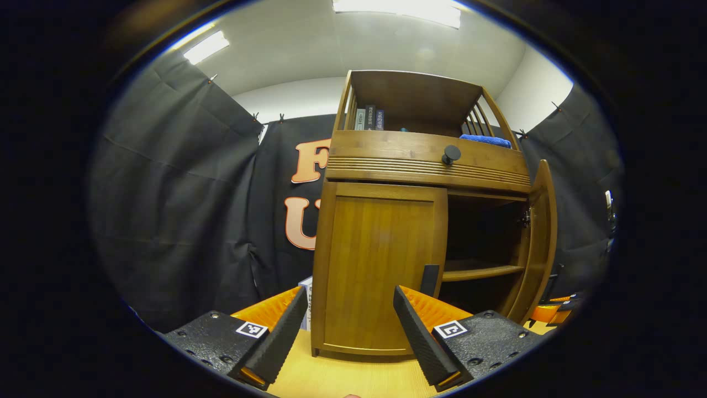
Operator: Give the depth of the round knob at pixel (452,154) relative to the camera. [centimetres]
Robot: 31.7 centimetres
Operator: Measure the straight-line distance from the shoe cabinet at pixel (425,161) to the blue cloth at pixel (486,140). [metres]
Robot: 0.237 metres
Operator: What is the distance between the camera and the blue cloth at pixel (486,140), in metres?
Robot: 0.363 metres
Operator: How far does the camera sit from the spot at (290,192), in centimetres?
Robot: 95.8 centimetres
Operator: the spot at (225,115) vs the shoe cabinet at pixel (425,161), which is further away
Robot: the spot at (225,115)
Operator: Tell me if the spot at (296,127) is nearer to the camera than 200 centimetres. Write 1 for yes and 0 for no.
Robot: 1
